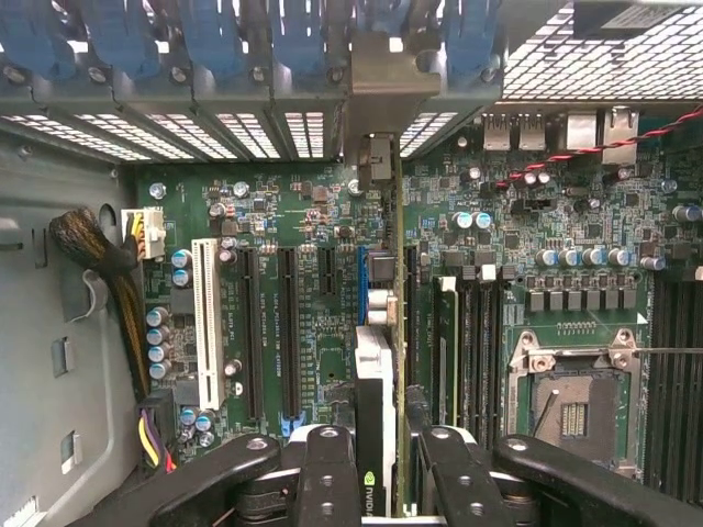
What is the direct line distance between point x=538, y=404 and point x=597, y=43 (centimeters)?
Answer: Approx. 18.3 cm.
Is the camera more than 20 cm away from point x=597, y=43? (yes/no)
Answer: No.
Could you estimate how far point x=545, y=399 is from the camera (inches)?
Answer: Approx. 9.4 in.
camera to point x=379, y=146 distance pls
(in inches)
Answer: Approx. 5.4 in.
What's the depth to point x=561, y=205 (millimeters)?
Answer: Approx. 231 mm.
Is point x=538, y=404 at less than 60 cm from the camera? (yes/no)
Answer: Yes.
